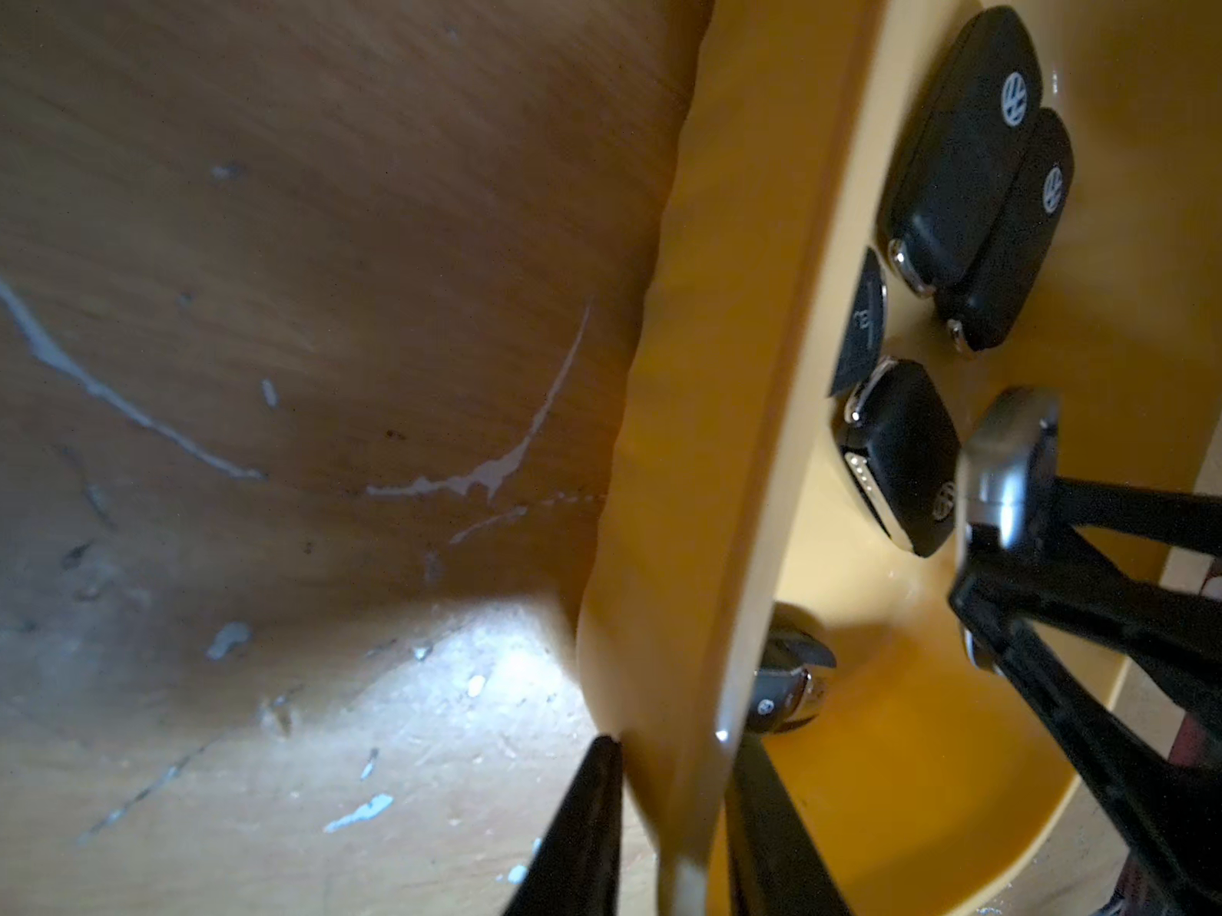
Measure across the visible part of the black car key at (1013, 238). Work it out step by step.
Physical span ≈ 6.6 cm
Endpoints: (957, 341), (1069, 140)
Span in the image = sqrt((1069 - 957)^2 + (341 - 140)^2) = 230 px
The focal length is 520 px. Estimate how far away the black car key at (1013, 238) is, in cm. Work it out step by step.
Depth = focal length * physical span / span in the image = 520 * 6.6 / 230 = 14.9 cm
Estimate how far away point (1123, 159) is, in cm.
15.6
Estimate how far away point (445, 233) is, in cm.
9.3
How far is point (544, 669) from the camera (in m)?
0.125
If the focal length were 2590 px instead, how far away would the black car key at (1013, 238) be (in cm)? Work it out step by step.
Depth = focal length * physical span / span in the image = 2590 * 6.6 / 230 = 74.3 cm
